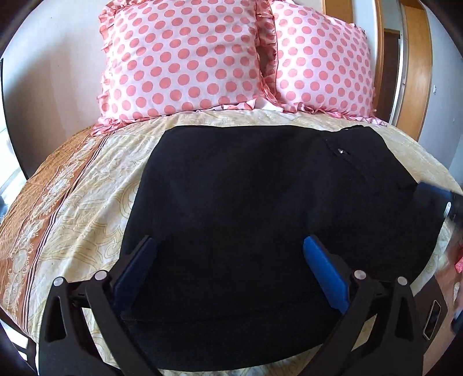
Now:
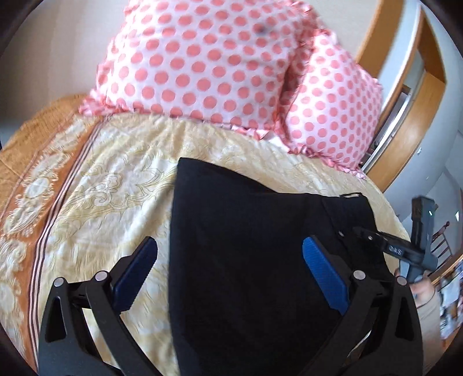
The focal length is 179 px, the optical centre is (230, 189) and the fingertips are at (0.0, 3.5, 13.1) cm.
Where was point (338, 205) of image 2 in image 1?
[340, 136]
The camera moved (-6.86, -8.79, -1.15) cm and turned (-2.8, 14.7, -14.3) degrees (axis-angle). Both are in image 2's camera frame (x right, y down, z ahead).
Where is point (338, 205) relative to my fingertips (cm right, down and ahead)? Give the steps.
In image 1: (340, 136)
Lens distortion: too large to triangulate
Estimated depth ≈ 26.8 cm
Right of the camera ≈ 18.6 cm
Down from the camera ≈ 2.8 cm
Offset = (right, down, depth) − fingertips = (18.6, 2.8, 26.8) − (0.0, 3.5, 13.1) = (18.6, -0.7, 13.7) cm
Would closing now pinch that exact spot? no
